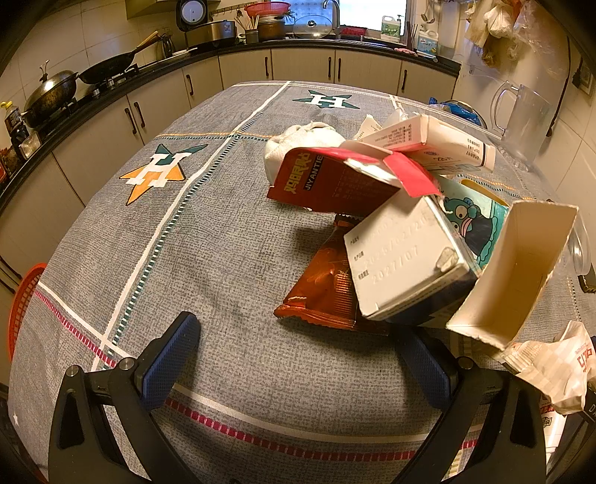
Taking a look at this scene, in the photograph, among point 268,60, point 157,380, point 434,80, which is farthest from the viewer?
point 268,60

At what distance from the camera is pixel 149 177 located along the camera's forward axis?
191mm

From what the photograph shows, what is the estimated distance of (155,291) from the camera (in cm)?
12.0

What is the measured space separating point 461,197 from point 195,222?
176 millimetres

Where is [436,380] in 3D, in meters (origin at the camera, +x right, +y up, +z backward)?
(0.051, -0.049, -0.062)

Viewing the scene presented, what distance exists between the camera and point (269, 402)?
88 mm

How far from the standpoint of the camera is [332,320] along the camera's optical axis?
9.0 cm

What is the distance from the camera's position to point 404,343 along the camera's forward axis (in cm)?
9.2

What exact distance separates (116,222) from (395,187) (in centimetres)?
21.1

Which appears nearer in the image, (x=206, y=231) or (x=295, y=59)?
(x=206, y=231)

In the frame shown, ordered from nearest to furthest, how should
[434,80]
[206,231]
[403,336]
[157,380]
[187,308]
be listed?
1. [157,380]
2. [403,336]
3. [187,308]
4. [206,231]
5. [434,80]

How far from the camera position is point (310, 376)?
9.6 cm

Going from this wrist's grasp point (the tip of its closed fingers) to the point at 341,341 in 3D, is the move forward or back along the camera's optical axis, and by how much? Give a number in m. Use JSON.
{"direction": "back", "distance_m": 0.024}

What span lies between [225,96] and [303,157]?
0.37 m

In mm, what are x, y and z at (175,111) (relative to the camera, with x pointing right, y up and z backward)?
(-615, 684, -891)

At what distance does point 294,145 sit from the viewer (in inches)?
5.27

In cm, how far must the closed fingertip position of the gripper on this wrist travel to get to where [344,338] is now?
3.5

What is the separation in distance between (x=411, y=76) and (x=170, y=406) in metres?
1.48

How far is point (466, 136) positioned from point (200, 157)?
223mm

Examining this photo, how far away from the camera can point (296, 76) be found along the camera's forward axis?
3.522 ft

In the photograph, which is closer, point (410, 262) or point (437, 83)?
point (410, 262)

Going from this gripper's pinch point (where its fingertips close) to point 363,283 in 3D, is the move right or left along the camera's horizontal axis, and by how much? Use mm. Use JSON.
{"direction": "right", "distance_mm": 25}

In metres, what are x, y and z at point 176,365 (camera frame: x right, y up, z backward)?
(-0.052, -0.051, -0.079)

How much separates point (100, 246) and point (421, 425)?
0.829ft

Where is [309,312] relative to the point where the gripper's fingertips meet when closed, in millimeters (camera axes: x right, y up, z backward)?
(6, 7, 37)

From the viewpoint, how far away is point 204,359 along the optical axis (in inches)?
3.90

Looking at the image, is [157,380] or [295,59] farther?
[295,59]
